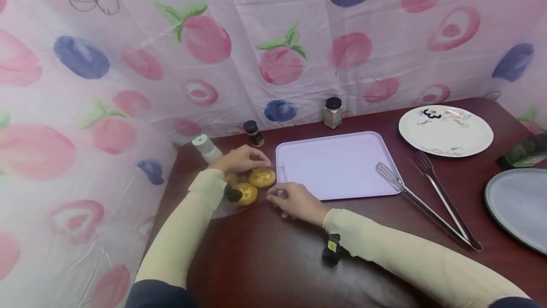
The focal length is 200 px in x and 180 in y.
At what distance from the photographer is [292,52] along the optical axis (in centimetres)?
47.2

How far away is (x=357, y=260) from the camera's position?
414 mm

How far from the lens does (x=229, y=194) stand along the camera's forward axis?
1.482 feet

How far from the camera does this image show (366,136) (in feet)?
1.869

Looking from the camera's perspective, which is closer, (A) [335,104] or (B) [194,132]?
(A) [335,104]

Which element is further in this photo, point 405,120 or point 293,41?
point 405,120

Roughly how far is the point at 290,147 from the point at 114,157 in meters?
0.461

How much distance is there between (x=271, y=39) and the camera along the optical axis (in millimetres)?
441

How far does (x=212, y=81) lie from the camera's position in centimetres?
54.0

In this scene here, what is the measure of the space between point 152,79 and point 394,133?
71.1 cm

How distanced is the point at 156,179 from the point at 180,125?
20.8 cm

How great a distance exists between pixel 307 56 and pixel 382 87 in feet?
0.799

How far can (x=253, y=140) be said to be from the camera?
64.9 centimetres

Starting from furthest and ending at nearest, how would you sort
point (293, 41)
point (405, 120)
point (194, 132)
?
point (194, 132), point (405, 120), point (293, 41)

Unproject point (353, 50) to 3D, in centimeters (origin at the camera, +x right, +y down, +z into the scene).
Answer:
(19.3, -26.0, 46.6)

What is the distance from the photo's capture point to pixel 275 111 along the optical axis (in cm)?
63.2

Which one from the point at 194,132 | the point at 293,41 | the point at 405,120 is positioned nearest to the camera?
the point at 293,41

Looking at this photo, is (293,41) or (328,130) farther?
(328,130)

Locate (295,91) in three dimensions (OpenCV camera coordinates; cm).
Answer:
(7.4, -19.4, 57.2)

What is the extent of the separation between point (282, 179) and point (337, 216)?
0.724 feet

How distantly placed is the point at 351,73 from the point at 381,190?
0.334m

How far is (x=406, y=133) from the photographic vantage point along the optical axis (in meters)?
0.556

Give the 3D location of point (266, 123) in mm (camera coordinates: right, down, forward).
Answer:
(-7, -111, 681)
